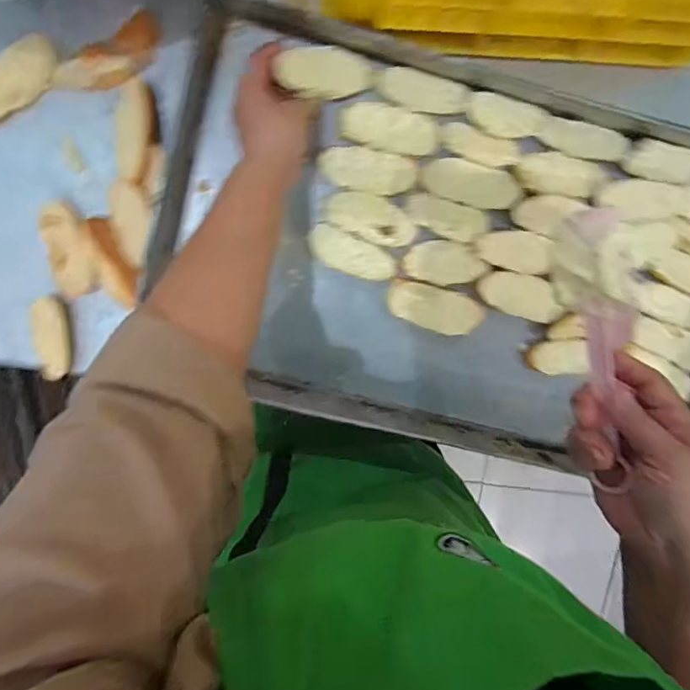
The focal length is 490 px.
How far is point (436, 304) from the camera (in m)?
0.513
